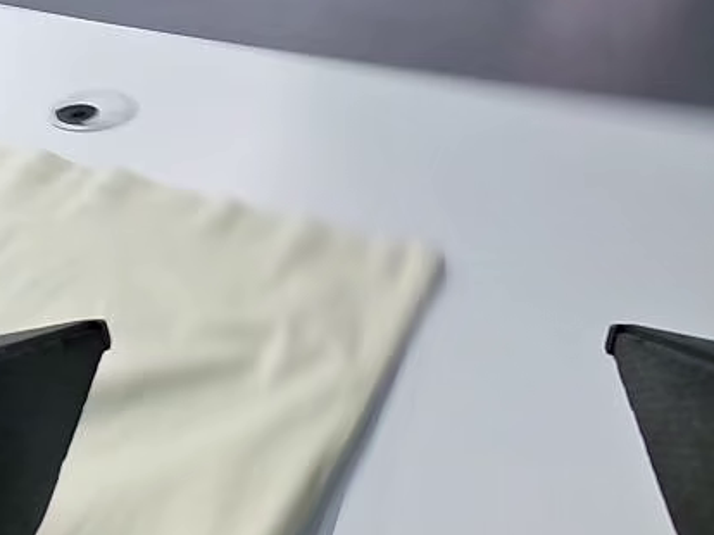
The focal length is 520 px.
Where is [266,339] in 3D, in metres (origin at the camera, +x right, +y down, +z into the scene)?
(-0.042, 0.034, 0.242)

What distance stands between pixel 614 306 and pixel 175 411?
21.4 centimetres

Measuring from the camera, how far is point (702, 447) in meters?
0.07

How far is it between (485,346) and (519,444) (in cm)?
5.0

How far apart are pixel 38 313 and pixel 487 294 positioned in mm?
221

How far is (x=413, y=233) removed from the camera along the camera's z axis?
11.83 inches

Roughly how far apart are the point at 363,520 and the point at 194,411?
0.270 ft

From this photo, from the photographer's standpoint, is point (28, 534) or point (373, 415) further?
point (373, 415)

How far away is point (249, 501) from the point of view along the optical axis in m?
0.19

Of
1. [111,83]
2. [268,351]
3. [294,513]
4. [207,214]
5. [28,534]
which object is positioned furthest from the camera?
[111,83]

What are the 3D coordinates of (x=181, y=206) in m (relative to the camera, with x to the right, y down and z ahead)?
(-0.104, -0.036, 0.317)

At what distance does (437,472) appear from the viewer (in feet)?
0.65

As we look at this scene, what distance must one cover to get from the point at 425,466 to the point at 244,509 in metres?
0.07

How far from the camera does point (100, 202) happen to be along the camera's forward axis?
1.043ft

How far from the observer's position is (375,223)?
30.6cm

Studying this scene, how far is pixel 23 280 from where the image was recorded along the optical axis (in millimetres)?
270

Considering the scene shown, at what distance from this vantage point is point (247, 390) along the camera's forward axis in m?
0.22

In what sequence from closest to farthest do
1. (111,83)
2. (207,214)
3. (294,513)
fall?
(294,513)
(207,214)
(111,83)

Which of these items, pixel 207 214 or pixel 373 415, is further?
pixel 207 214

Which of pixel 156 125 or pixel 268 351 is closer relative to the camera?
pixel 268 351

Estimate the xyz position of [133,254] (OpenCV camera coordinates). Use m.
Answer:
(-0.120, -0.007, 0.285)

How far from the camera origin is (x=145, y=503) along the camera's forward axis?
7.31 inches

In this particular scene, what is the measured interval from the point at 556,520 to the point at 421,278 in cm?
13.0
